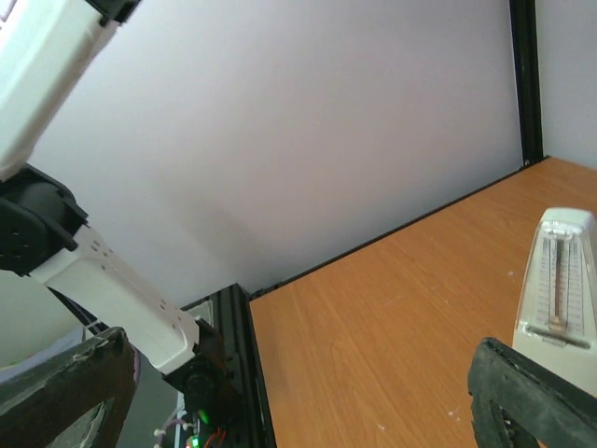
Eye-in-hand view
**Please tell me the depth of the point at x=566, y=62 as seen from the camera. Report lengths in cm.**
~65.1 centimetres.

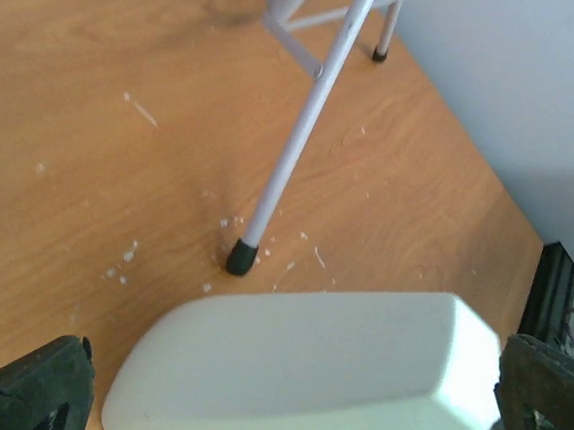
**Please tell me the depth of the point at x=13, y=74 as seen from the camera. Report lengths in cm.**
~28.8 centimetres.

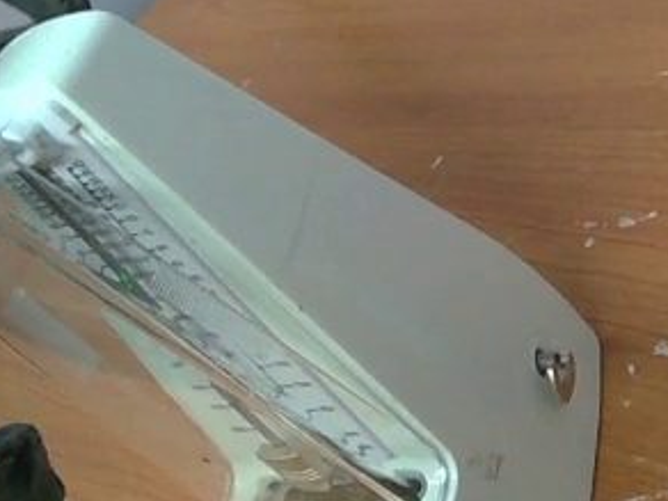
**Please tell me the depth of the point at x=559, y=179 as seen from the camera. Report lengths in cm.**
~36.7 centimetres.

